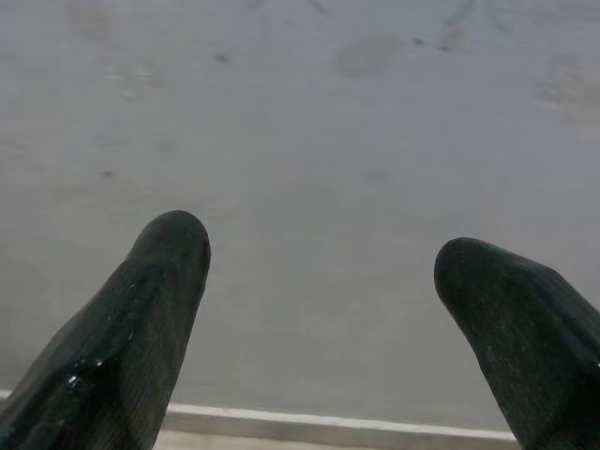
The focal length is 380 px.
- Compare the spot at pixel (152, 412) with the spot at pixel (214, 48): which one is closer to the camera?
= spot at pixel (152, 412)
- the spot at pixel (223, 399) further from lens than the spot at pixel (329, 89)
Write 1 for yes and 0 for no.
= 1
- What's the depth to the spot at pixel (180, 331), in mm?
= 82
